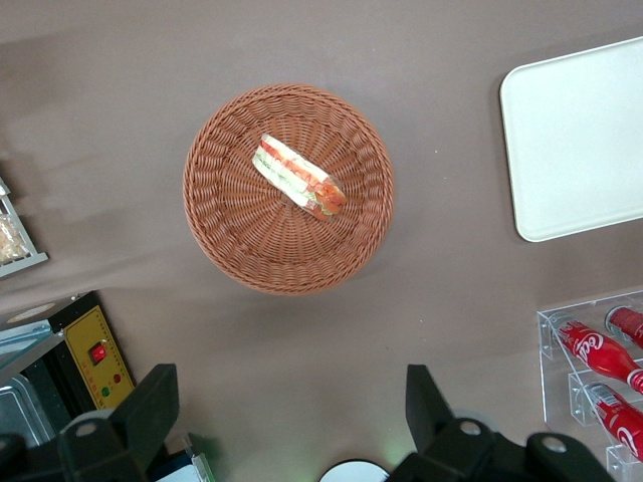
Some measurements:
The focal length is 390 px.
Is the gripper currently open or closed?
The gripper is open.
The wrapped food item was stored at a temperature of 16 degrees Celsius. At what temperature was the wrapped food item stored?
The wrapped food item was stored at 16 degrees Celsius.
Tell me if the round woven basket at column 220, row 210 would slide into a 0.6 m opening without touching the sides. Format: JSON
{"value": true}
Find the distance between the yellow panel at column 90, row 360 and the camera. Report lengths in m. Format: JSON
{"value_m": 0.556}
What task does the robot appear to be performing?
Handling packaged food and a basket
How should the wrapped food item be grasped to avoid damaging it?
Gently, with light pressure
